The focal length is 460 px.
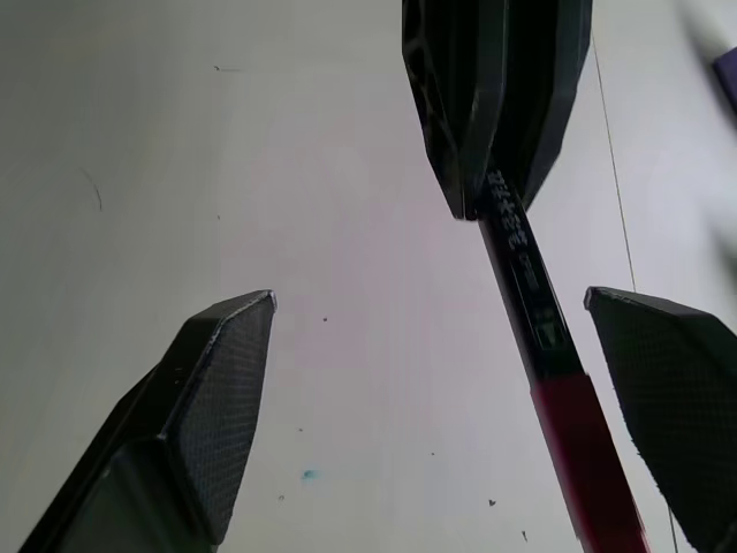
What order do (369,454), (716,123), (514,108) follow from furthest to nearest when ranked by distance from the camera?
(716,123), (369,454), (514,108)

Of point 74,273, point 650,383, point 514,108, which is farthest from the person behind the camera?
point 74,273

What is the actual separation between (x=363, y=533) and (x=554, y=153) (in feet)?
0.44

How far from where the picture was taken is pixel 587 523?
77 millimetres

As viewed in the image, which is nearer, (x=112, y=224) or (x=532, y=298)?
(x=532, y=298)

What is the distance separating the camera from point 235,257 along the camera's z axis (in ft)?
0.54

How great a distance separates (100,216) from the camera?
14.6 cm

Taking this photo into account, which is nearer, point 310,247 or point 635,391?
point 635,391

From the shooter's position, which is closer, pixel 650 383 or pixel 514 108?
pixel 650 383

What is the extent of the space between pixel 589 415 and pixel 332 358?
10.1 centimetres

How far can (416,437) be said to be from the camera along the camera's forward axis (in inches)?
6.95

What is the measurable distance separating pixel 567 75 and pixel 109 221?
0.14 m

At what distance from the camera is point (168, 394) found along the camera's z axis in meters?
0.06

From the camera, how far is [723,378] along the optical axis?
0.205ft

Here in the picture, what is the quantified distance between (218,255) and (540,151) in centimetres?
11.2

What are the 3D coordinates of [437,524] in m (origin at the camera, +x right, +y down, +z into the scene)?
(0.028, 0.096, 0.169)

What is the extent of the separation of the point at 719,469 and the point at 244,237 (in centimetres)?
14.8

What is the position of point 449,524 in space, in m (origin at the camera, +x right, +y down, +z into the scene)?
(0.033, 0.097, 0.171)

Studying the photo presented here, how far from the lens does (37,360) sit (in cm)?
12.5

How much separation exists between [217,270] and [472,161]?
0.325ft

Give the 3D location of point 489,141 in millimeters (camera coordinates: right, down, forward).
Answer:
(28, -29, 99)

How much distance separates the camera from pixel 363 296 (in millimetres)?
185

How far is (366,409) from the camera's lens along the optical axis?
0.559 ft
